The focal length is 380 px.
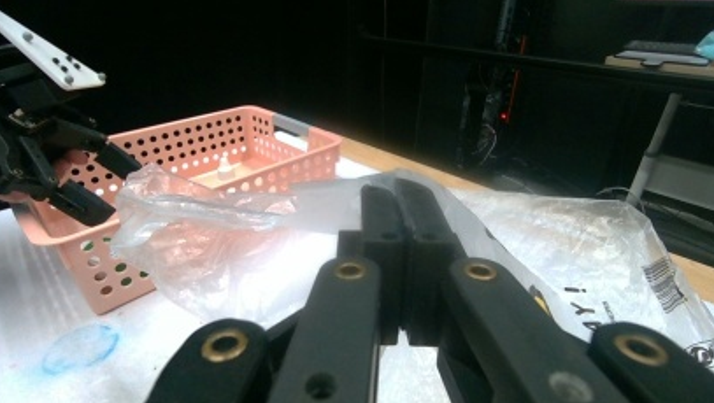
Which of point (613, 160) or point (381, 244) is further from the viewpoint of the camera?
point (613, 160)

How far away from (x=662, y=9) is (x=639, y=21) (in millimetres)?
80

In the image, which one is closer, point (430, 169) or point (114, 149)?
point (114, 149)

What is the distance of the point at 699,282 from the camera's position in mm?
369

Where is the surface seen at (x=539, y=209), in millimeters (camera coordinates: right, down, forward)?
(153, 7, 318)

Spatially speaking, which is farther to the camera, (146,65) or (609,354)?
(146,65)

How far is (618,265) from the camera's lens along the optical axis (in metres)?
0.283

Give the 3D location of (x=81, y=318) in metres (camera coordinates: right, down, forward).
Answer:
(-0.227, 0.096, 0.316)

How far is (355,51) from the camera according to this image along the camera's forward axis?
145.0cm

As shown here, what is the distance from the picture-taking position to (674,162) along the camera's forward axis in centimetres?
133.7

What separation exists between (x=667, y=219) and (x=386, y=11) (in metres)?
1.392

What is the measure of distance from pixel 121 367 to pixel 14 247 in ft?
0.775

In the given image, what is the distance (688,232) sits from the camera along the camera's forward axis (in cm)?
152.2

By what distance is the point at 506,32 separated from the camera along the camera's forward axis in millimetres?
1817

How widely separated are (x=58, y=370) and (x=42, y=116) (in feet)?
0.634

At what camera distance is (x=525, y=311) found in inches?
2.39

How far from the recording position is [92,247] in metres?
0.290
